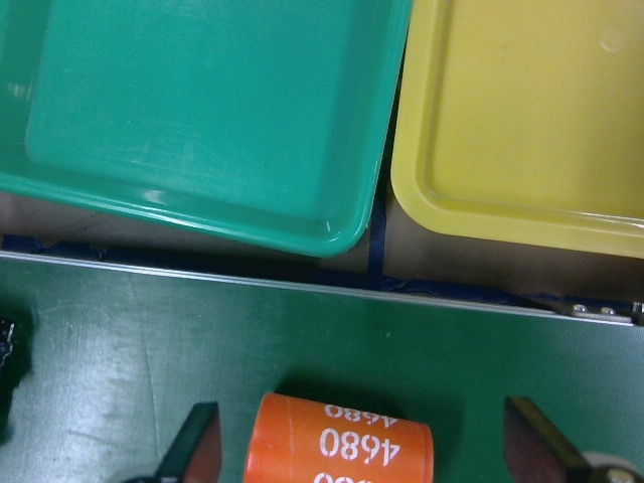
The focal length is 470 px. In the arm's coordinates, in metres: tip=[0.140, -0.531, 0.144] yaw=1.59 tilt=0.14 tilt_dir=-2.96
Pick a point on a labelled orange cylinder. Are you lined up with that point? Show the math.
Labelled orange cylinder: pixel (305, 442)
Going straight down, the gripper lands at: (351, 359)
Error right in the image ≈ -0.023 m
Error up in the image ≈ -0.028 m
Image right, in the arm's axes = (cos(yaw), sin(yaw)) = (cos(1.59), sin(1.59)) = (-0.019, 1.000)
Image up, in the arm's axes = (-sin(yaw), cos(yaw)) = (-1.000, -0.019)
Move = error right × image right + error up × image up = -0.023 × (-0.019, 1.000) + (-0.028) × (-1.000, -0.019) = (0.028, -0.022) m
Goal = tip + move = (0.140, -0.531) + (0.028, -0.022) = (0.168, -0.553) m
Distance to move = √(0.028² + (-0.022)²) = 0.036 m
Lined up (within 0.02 m)? 0.036 ≥ 0.02, so no
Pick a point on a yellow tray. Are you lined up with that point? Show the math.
Yellow tray: pixel (519, 148)
Going straight down, the gripper lands at: (351, 359)
Error right in the image ≈ 0.111 m
Error up in the image ≈ 0.118 m
Image right, in the arm's axes = (cos(yaw), sin(yaw)) = (cos(1.59), sin(1.59)) = (-0.019, 1.000)
Image up, in the arm's axes = (-sin(yaw), cos(yaw)) = (-1.000, -0.019)
Move = error right × image right + error up × image up = 0.111 × (-0.019, 1.000) + 0.118 × (-1.000, -0.019) = (-0.120, 0.109) m
Goal = tip + move = (0.140, -0.531) + (-0.120, 0.109) = (0.020, -0.422) m
Distance to move = √((-0.120)² + 0.109²) = 0.162 m
Lined up (within 0.02 m)? 0.162 ≥ 0.02, so no
